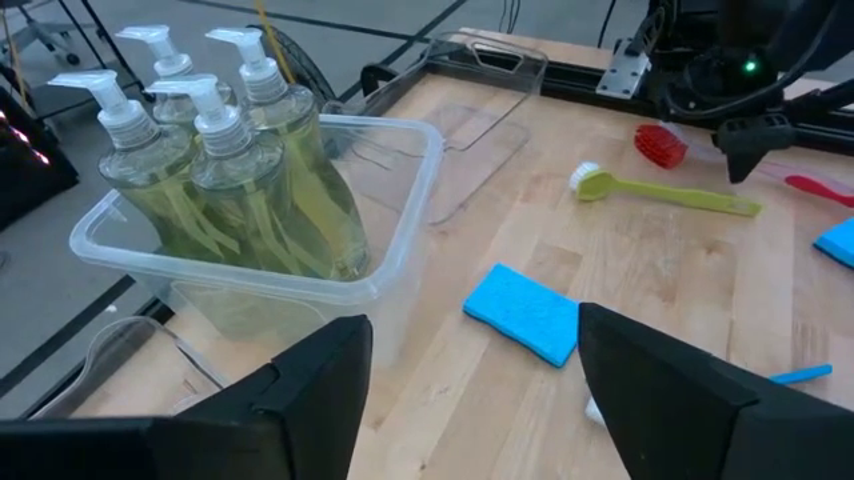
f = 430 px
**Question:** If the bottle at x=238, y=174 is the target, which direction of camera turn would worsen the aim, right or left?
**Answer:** Right

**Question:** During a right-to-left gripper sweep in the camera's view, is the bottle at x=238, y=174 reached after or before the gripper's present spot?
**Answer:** After

